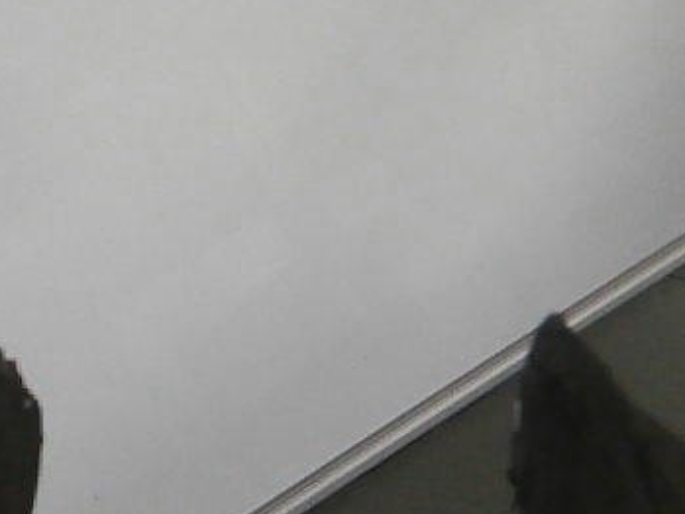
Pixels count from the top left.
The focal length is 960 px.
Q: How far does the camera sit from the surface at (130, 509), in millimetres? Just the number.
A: 448
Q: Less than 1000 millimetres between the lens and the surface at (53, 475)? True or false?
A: True
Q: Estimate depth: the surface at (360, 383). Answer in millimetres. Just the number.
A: 482
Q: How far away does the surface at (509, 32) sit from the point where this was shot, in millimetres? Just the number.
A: 440
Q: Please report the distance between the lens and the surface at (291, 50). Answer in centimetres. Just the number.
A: 39.5
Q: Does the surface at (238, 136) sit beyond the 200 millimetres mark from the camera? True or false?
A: True
